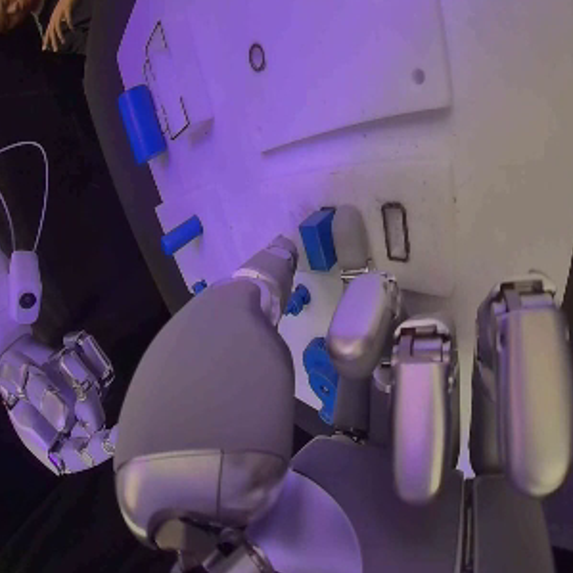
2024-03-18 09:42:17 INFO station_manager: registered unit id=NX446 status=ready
Work out how far the small blue block at (319,238) is from the camera's viewpoint. Answer: ~12.5cm
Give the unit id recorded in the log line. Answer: NX446
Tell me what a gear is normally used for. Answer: Transmitting rotation between machine parts
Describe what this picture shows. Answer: A metallic robot hand reaches toward a blue block on a pale table with other blue parts and outlined shapes, under purple light, with another robot hand at the left.
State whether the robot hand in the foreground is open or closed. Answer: The hand is partly closed, with its thumb and a finger near a blue block.
